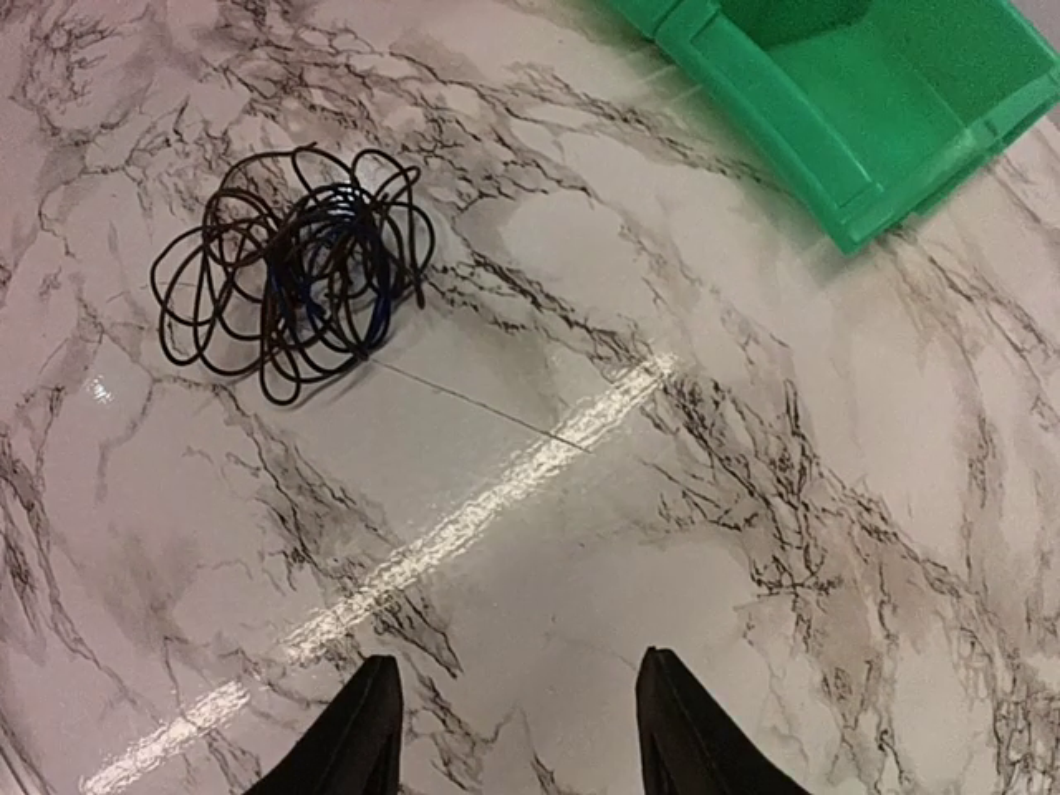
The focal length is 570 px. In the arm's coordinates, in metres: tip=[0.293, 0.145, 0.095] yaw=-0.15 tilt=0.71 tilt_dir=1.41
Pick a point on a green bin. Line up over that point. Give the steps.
Green bin: at (873, 103)
Where the gripper would land: (517, 619)
Offset right in the picture ≈ 0.186 m
Offset up in the picture ≈ 0.225 m
Picture right, in the arm's axes = (cos(yaw), sin(yaw)) = (cos(-0.15), sin(-0.15)) = (0.989, -0.149)
Picture up, in the arm's axes = (-sin(yaw), cos(yaw)) = (0.149, 0.989)
Move = offset right × picture right + offset up × picture up = 0.186 × (0.989, -0.149) + 0.225 × (0.149, 0.989) = (0.217, 0.195) m
Goal = tip + move = (0.293, 0.145) + (0.217, 0.195) = (0.510, 0.340) m
Length of the move = √(0.217² + 0.195²) = 0.292 m
Lined up already (within 0.02 m)? 0.292 ≥ 0.02, so no
